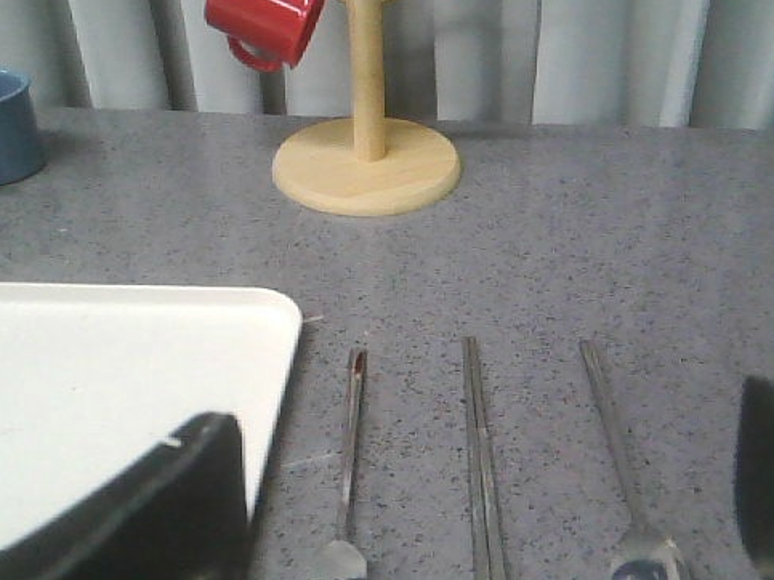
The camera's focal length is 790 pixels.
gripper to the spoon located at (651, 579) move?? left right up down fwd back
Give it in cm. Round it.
7 right, 18 down, 17 forward
